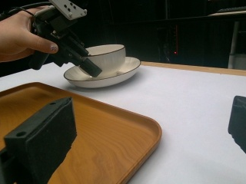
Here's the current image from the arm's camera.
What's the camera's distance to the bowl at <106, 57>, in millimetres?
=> Roughly 336 millimetres.
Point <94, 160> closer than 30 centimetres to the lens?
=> Yes
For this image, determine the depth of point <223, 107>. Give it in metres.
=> Its depth is about 0.230 metres.
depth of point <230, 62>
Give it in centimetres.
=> The depth is 143.6 centimetres.
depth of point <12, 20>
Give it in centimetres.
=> Approximately 28.5 centimetres.
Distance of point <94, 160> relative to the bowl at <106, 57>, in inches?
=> My estimate is 8.3 inches.
